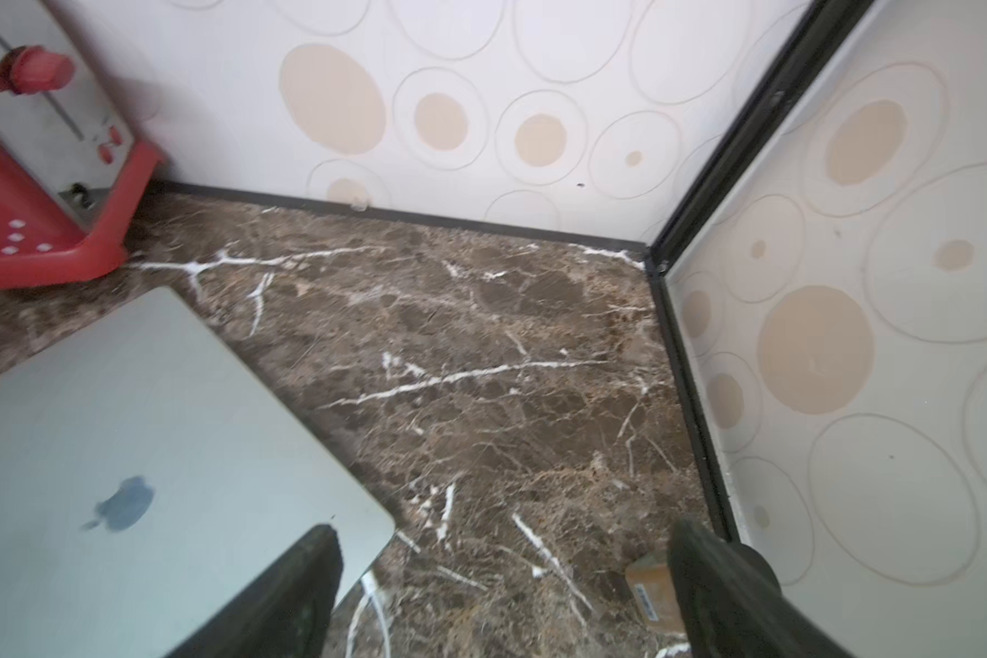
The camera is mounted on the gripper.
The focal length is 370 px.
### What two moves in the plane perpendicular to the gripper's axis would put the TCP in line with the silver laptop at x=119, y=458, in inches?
Left by 11.0 in, down by 4.3 in.

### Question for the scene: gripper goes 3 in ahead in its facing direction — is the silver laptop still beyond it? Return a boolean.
True

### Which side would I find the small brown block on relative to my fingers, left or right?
Right.

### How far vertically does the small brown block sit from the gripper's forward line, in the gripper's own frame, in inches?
Down by 6.9 in.

